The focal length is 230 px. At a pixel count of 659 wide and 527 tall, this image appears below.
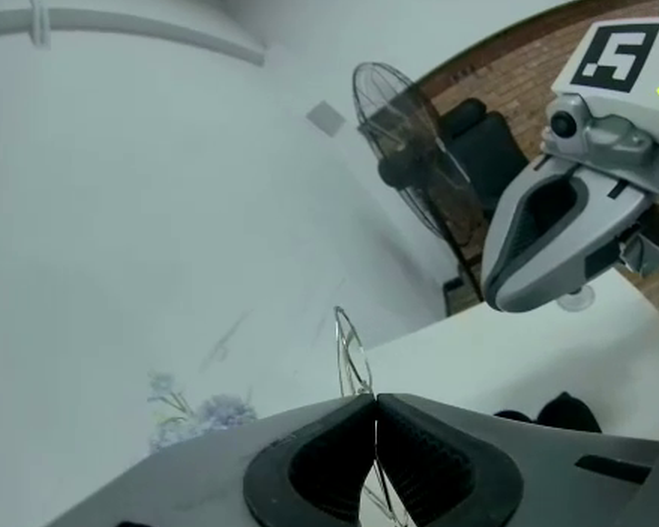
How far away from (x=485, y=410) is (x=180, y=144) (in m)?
0.846

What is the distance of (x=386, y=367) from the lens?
0.472m

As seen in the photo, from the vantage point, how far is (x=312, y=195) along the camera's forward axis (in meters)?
0.891

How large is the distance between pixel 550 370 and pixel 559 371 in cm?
1.3

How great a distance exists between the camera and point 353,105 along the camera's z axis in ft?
4.310

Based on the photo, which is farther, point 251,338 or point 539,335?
point 251,338

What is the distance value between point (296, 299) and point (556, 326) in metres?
0.535

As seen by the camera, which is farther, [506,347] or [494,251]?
[506,347]

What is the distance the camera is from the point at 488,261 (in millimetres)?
123

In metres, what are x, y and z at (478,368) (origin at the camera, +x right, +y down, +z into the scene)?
(0.242, 0.173, 0.300)

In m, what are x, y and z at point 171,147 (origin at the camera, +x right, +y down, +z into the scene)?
(-0.395, -0.288, 0.495)

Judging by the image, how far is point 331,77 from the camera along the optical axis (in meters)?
1.280

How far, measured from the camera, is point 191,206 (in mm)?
470

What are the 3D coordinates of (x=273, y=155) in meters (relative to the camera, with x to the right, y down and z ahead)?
(-0.217, -0.410, 0.835)

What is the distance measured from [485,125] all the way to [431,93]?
40.3 cm

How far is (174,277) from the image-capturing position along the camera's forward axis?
375 millimetres

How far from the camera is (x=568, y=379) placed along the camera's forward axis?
17.3 cm

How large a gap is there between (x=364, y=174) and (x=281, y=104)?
25.99 inches

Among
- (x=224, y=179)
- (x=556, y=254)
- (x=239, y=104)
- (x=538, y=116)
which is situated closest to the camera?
(x=556, y=254)

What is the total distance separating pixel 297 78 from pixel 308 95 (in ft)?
0.480

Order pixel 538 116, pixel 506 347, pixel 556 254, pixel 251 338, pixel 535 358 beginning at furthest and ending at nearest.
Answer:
1. pixel 538 116
2. pixel 251 338
3. pixel 506 347
4. pixel 535 358
5. pixel 556 254

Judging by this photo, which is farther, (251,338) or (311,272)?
(311,272)

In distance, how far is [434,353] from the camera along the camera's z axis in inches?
15.71
